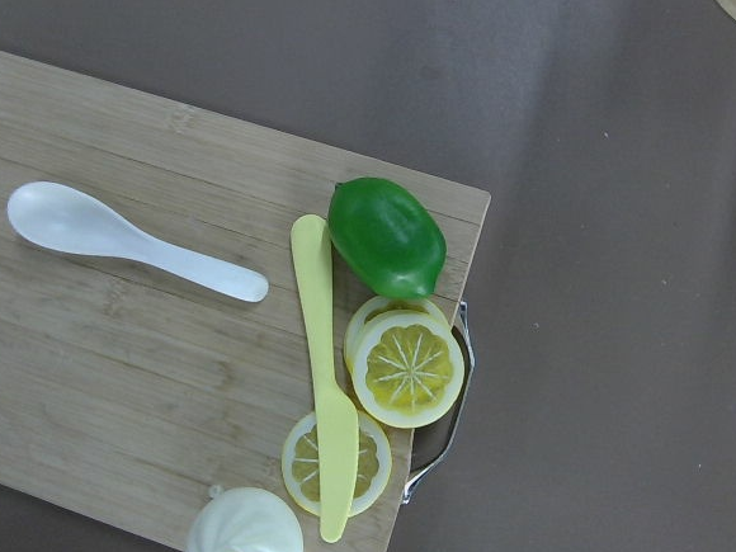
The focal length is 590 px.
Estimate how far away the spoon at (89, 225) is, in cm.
33.1
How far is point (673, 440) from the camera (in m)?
0.33
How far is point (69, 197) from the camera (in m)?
0.33
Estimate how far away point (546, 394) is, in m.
0.33
